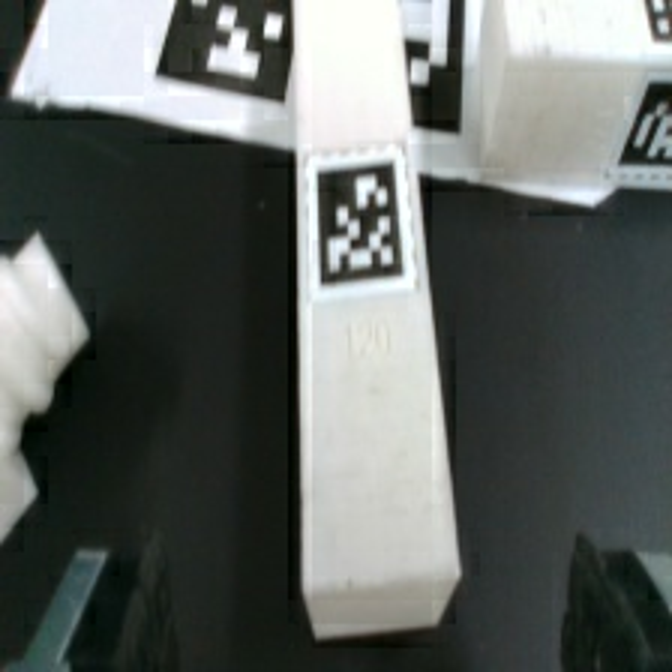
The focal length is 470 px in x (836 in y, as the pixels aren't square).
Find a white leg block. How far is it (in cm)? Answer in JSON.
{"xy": [373, 361], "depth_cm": 10.3}
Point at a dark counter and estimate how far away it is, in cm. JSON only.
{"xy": [181, 451], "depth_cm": 13.0}
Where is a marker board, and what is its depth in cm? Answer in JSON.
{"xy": [241, 46], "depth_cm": 17.3}
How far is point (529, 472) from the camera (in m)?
0.126
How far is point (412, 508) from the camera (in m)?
0.093
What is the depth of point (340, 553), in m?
0.091
